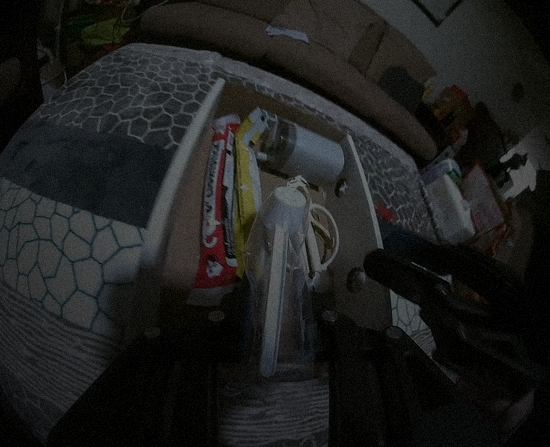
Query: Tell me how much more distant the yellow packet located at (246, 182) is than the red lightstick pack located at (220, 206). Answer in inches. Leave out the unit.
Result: 1.1
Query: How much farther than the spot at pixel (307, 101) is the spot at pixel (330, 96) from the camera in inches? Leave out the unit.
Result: 17.5
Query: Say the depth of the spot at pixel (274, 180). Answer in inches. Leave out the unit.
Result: 9.4
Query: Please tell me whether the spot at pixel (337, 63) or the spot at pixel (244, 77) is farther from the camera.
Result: spot at pixel (337, 63)
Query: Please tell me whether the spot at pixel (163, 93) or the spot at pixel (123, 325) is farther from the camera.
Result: spot at pixel (163, 93)
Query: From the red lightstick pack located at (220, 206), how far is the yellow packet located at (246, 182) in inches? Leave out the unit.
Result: 1.6
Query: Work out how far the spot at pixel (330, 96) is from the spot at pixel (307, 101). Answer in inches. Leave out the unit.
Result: 22.9
